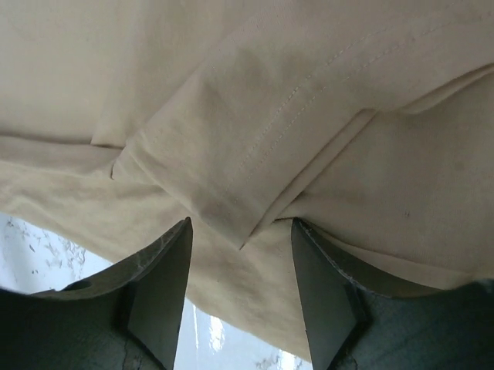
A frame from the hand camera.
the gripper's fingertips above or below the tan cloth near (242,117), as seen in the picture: below
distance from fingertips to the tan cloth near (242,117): 5.5cm
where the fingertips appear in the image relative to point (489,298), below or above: above
